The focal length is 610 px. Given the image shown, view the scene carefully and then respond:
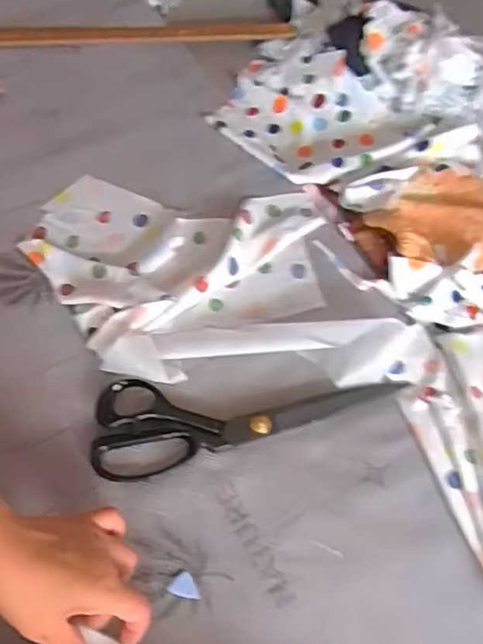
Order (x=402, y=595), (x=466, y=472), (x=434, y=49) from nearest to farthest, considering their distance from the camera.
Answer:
(x=402, y=595), (x=466, y=472), (x=434, y=49)

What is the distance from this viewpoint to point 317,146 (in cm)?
81.1

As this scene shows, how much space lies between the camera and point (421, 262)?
2.236 ft

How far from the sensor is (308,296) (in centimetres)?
65.1

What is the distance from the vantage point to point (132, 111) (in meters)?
0.791

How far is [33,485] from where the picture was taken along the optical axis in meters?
0.502

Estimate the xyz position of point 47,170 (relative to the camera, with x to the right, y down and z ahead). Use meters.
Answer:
(-0.235, -0.181, 0.723)

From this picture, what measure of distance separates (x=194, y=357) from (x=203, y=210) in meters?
0.198

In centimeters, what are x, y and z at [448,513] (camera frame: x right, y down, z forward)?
(17.3, 16.6, 53.8)

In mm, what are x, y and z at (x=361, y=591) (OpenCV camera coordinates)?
(95, 220, 495)

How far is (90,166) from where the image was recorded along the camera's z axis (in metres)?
0.730

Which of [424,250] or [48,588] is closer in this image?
[48,588]

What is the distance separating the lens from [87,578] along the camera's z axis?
1.291 feet

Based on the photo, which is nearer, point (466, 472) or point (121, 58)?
point (466, 472)

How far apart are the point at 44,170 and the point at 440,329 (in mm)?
482

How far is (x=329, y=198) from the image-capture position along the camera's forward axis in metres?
0.751

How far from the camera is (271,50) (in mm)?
889

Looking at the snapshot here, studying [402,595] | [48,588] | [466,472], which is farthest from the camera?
[466,472]

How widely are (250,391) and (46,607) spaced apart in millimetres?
275

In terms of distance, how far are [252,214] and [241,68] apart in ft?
0.941

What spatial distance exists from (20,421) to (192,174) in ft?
1.202

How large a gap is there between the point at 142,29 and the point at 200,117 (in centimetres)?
19.9

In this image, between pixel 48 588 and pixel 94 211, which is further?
pixel 94 211
